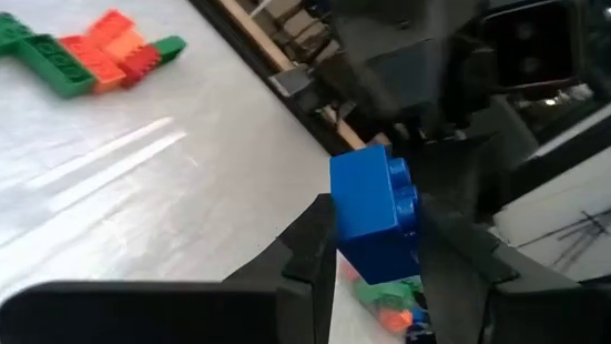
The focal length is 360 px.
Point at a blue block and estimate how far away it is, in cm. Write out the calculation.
Location: (373, 192)
Endpoints: (368, 148), (385, 281)
Size in the image = sqrt((385 - 368)^2 + (281 - 148)^2) = 134 px
Physical size ≈ 4.3 cm
Distance from the camera = focal length * physical size / size in the image = 360 * 4.3 / 134 = 11.6 cm
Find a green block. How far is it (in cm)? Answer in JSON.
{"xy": [43, 54], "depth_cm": 35.3}
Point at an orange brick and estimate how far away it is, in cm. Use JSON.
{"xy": [94, 60], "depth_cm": 39.0}
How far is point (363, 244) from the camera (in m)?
0.102
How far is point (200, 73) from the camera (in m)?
0.559
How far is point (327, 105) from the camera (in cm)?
74.6
